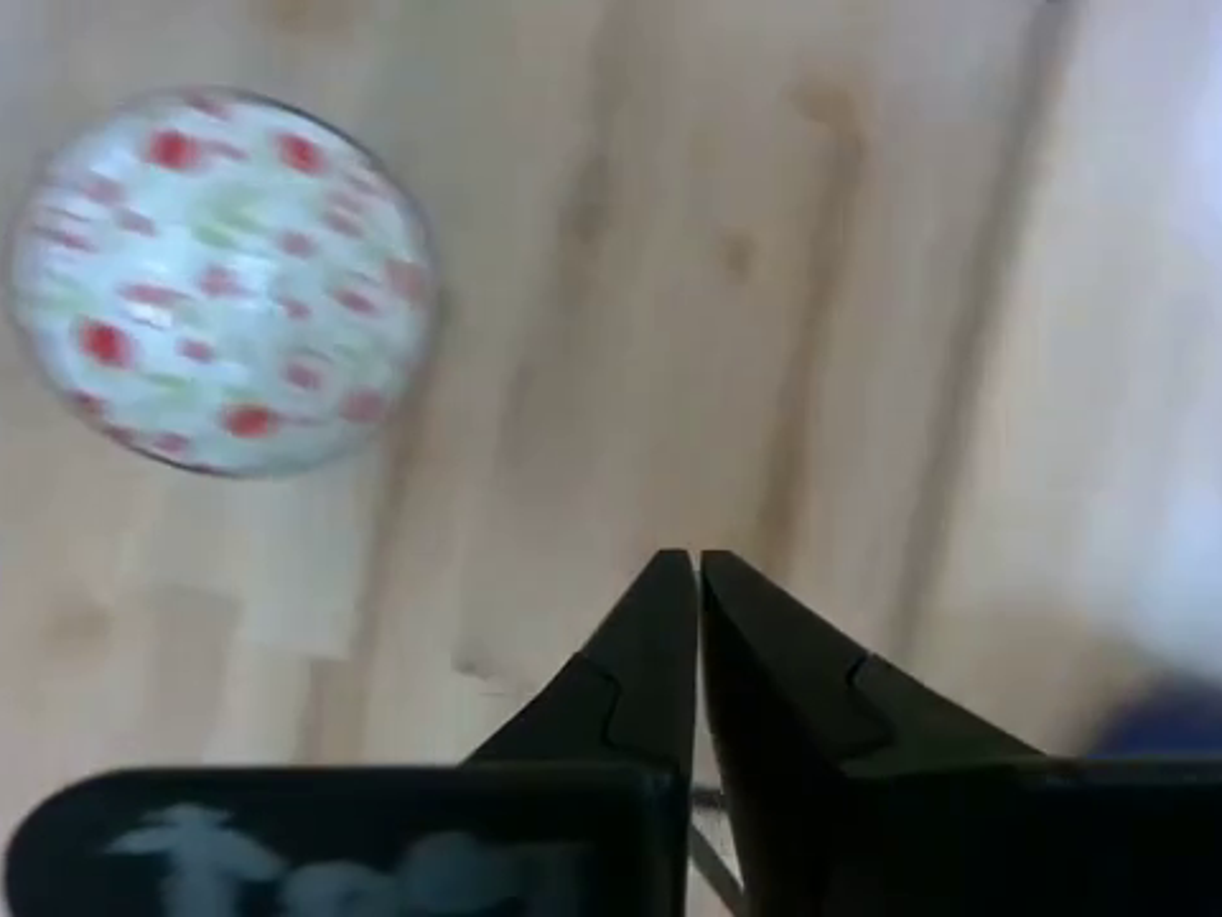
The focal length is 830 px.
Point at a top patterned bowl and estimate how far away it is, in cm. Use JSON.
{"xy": [222, 278], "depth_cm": 30.4}
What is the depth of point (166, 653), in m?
0.318
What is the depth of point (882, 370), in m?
0.387
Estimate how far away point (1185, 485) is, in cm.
25.3
